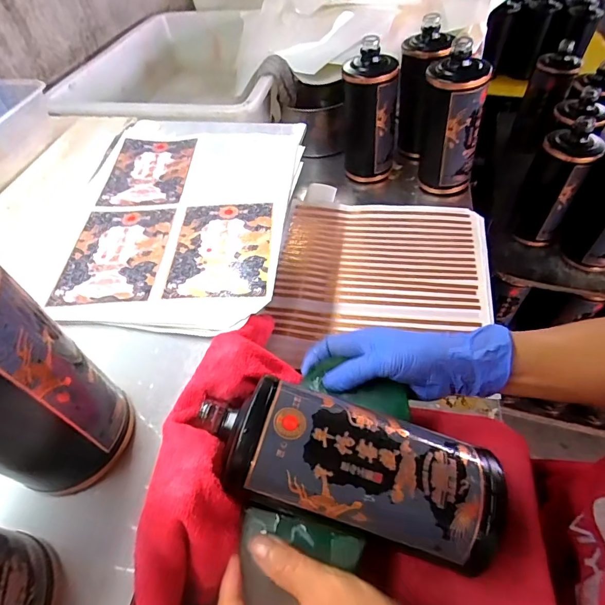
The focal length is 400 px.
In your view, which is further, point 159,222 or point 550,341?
point 159,222

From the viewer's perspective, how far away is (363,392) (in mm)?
326

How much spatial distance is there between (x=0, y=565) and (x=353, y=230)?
507 mm

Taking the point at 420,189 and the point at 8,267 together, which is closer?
the point at 8,267

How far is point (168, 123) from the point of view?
22.99 inches

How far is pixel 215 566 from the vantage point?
0.26 m

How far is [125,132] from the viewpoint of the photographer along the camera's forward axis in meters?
0.54

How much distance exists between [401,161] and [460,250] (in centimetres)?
23.0

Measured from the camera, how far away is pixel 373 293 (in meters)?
0.51

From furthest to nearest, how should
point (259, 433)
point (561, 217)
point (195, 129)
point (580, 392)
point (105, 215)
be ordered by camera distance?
1. point (561, 217)
2. point (195, 129)
3. point (105, 215)
4. point (580, 392)
5. point (259, 433)

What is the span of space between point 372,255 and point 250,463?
369 mm

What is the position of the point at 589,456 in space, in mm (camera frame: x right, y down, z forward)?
(617, 330, 868)

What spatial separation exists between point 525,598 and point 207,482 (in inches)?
8.53

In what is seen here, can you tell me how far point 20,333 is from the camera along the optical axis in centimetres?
19.0

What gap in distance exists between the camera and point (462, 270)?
0.52 meters

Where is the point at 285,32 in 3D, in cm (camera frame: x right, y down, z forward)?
(-3.3, -53.9, 80.8)

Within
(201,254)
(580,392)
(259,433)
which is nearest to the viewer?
(259,433)

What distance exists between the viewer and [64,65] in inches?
29.72

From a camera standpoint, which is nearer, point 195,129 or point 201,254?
point 201,254

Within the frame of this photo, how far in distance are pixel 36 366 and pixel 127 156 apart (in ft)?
1.29

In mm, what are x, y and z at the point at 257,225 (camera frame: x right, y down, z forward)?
(-47, -80, 418)

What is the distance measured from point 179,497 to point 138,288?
20.3 centimetres

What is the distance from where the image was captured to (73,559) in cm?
24.6
